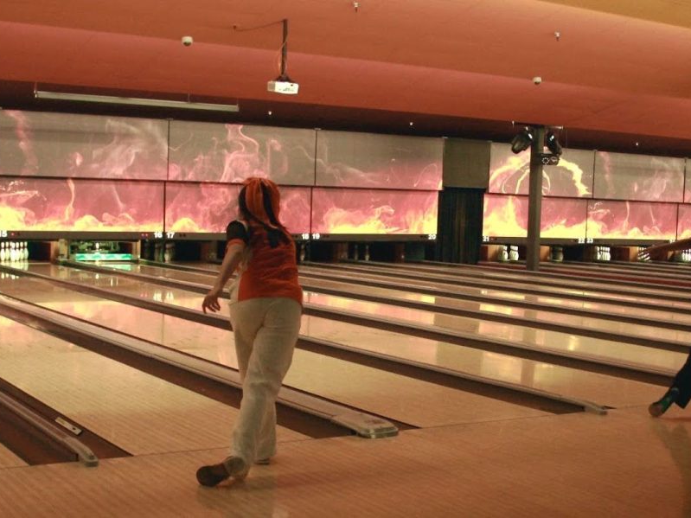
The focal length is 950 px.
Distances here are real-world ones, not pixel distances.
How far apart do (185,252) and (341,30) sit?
278 inches

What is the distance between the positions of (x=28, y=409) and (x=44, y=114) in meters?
9.54

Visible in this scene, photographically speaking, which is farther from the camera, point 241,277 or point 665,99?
point 665,99

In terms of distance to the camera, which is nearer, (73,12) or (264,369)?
(264,369)

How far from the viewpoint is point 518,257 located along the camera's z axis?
1785 centimetres

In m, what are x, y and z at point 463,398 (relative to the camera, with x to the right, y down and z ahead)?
(0.58, 0.69, 4.71)

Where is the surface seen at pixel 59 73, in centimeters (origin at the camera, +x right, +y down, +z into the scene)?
(-306, -198, 1025)

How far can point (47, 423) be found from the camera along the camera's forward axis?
3.89 metres

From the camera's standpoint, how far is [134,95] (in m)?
12.3

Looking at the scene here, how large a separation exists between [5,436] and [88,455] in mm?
541

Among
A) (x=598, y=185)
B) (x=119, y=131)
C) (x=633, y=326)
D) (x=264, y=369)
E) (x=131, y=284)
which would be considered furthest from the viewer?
(x=598, y=185)

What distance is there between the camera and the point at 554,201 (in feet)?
55.5

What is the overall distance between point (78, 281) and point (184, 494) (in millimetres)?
7931

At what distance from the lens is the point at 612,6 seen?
7697 mm

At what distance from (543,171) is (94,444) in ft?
44.9

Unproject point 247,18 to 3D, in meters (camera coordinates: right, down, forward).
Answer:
(-0.87, -2.14, 8.48)

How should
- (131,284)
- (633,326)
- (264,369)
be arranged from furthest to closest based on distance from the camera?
(131,284)
(633,326)
(264,369)

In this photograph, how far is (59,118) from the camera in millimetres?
12985

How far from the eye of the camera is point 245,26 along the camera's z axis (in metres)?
8.69

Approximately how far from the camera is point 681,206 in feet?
59.7

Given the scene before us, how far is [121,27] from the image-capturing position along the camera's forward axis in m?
8.54

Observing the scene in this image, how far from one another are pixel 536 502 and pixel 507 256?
14678 millimetres

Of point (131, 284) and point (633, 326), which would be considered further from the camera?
point (131, 284)
